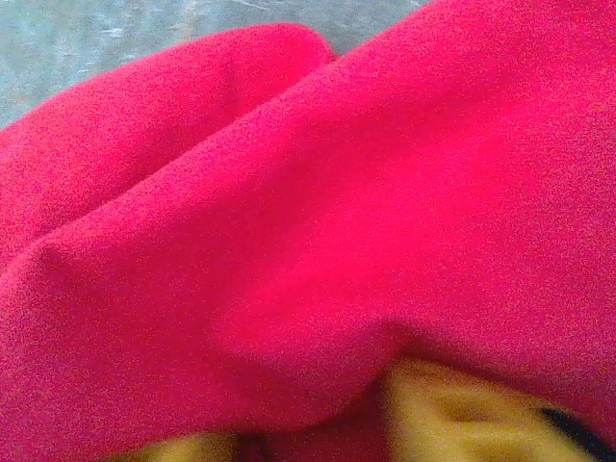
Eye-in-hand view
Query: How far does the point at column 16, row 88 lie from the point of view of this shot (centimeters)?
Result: It's about 27cm away.
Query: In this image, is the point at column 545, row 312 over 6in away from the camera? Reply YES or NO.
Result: NO
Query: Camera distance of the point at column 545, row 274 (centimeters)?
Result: About 8cm.
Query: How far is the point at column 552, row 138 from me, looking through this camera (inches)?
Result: It's 3in away.
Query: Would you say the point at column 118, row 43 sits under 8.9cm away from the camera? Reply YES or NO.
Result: NO
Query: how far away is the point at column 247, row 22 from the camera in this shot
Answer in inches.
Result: 6in or so.
